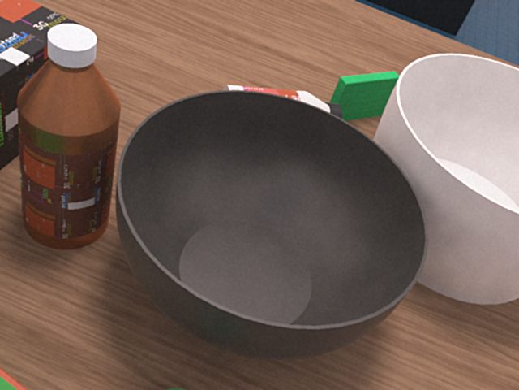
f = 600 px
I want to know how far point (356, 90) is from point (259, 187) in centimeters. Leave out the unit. 19
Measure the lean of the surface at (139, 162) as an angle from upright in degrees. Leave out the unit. 12
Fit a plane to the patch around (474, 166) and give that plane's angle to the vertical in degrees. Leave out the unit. 15
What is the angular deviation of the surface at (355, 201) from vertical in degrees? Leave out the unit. 23
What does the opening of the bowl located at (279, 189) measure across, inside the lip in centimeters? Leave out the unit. 23
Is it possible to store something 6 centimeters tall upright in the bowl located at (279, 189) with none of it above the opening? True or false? True.
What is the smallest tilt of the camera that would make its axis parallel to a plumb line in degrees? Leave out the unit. 46
